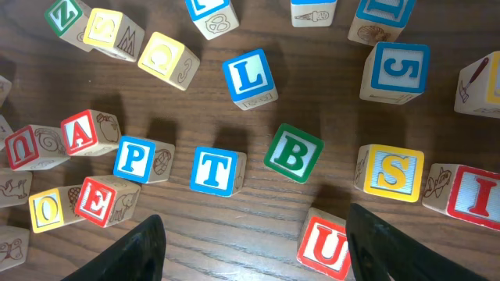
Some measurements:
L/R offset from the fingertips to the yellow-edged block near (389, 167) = Right 8.3 centimeters
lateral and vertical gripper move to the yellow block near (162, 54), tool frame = Left 6.4 centimeters; up 5.1 centimeters
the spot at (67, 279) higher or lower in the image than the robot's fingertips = Lower
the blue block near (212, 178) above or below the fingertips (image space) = Above
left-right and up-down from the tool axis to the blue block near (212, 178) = Left 2.3 centimeters; down 2.3 centimeters
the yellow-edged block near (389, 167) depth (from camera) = 14.9 centimeters
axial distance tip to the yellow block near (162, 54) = 12.3 centimeters
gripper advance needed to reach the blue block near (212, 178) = 7.2 centimeters
